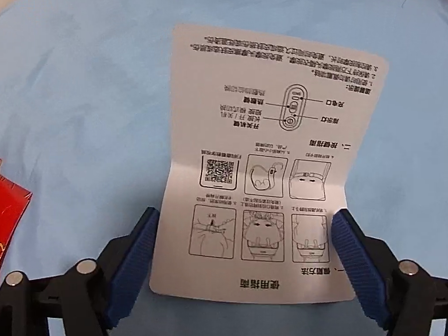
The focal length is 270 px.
Question: Teleop here, how wide is the white instruction leaflet so I can set the jaws?
Answer: 0.084m

Question: What is the depth value of the white instruction leaflet?
Answer: 0.113m

